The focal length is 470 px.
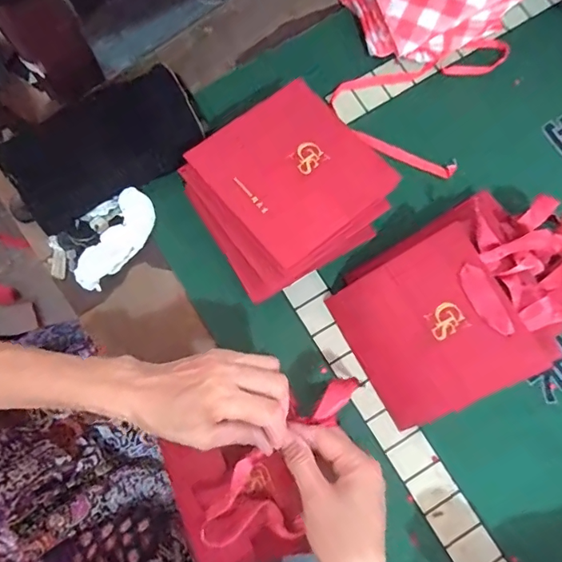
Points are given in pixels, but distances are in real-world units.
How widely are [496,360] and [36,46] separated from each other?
576 millimetres

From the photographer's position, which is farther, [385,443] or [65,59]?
[65,59]

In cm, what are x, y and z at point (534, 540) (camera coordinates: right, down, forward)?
(22.0, 22.6, 42.4)

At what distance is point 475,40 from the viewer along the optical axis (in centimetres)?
51.9

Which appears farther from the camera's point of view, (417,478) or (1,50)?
(1,50)

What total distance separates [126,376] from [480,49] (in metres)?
0.50

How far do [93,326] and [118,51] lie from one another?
33.5 centimetres

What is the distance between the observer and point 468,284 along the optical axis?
41.3 centimetres

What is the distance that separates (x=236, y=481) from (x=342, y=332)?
0.543ft

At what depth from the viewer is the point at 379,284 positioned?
437 mm

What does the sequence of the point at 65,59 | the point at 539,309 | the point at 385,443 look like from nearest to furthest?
the point at 539,309
the point at 385,443
the point at 65,59

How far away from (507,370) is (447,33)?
1.117 feet

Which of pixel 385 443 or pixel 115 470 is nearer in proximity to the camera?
pixel 385 443

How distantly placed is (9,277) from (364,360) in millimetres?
838

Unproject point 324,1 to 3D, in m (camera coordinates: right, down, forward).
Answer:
(0.047, -0.311, 0.526)

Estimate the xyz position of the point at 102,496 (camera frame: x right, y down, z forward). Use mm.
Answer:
(-174, 210, 447)

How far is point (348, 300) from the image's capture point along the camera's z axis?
44.6 centimetres

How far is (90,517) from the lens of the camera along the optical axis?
0.43 m

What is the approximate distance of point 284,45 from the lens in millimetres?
525

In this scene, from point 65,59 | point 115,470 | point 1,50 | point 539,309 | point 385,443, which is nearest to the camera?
point 539,309

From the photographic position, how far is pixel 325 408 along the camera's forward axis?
38.9cm

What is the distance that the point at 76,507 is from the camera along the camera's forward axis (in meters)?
0.41

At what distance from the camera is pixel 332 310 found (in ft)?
1.48
